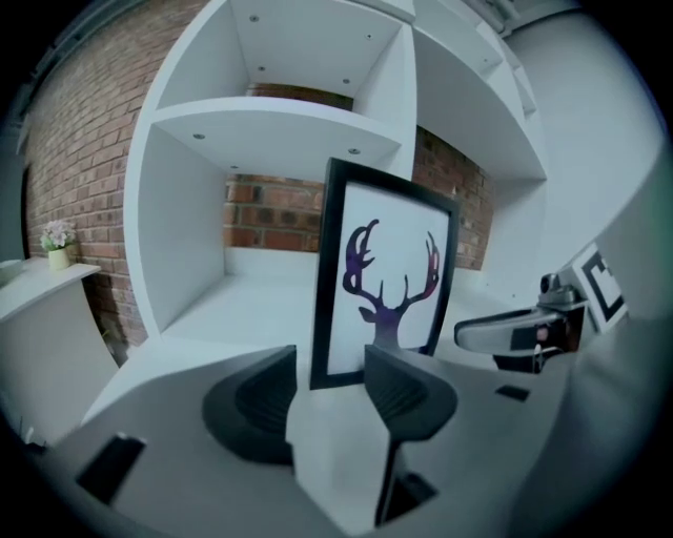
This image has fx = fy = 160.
camera to the surface at 434,244 distance pls
Give it in mm. No need to be exact. Just the number.
146
camera to the surface at 256,244 distance pls
Give it in mm. No need to be exact. Just the number.
411
camera to the surface at 463,154 distance pls
Give it in mm. No need to be exact. Just the number.
482
camera to the surface at 407,308 distance pls
Give it in mm. No need to be exact. Just the number.
149
camera to the surface at 419,130 distance pls
Give it in mm. No need to be exact. Just the number.
415
camera to the surface at 304,253 distance pls
Give it in mm. No need to be exact. Just the number.
372
Report the depth value at the surface at 286,140. Give it in mm. No need to be exact. Just the number.
147
How far apart are the surface at 286,140 and the surface at 256,244 in real space, point to point in mm? No need to be exact. Just the number.
320
